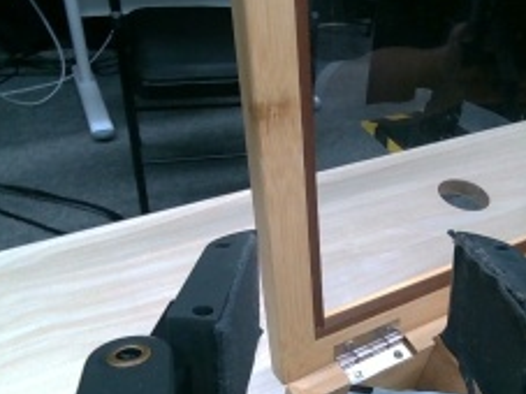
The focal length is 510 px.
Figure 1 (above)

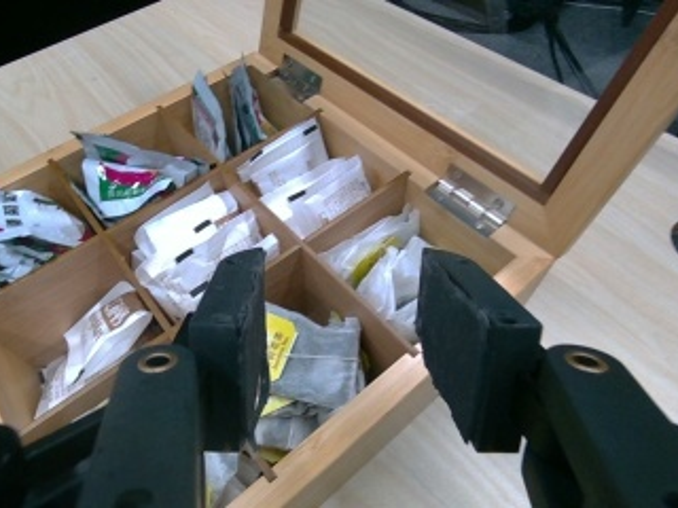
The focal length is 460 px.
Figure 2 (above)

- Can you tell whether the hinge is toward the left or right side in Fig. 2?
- Right.
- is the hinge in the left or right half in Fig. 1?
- Right.
